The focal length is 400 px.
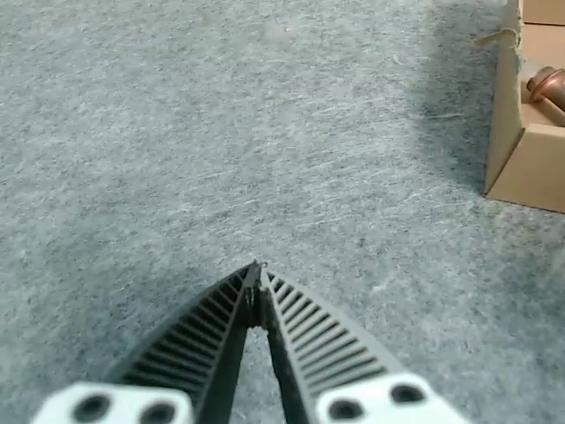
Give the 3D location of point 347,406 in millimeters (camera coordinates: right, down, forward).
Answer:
(12, 35, 72)

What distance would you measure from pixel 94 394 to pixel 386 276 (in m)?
0.141

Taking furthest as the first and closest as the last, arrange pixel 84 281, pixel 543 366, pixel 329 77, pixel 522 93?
pixel 329 77 > pixel 522 93 > pixel 84 281 > pixel 543 366

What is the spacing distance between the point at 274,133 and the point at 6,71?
0.238 m

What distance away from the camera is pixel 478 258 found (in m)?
0.185

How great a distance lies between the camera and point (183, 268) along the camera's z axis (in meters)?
0.202

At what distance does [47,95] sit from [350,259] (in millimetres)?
254

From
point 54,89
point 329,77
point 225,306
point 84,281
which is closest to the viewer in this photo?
point 225,306

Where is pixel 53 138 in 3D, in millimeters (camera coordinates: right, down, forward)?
(-154, -50, 268)

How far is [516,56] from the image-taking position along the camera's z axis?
180mm

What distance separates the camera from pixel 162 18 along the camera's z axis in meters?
0.328

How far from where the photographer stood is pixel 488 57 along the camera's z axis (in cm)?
25.6

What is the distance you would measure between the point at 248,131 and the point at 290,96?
0.125ft

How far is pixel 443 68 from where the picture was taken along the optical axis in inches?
10.03

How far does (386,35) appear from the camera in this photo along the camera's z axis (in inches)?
10.99

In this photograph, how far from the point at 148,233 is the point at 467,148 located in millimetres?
180

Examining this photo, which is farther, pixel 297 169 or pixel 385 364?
pixel 297 169

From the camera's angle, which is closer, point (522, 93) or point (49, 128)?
point (522, 93)

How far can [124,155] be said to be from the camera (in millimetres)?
251

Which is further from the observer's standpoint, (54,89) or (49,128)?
(54,89)

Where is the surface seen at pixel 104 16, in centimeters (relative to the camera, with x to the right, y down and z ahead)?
(-15.3, -16.8, 34.2)

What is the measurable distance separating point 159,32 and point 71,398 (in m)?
0.309

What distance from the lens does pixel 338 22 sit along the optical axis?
0.294 m
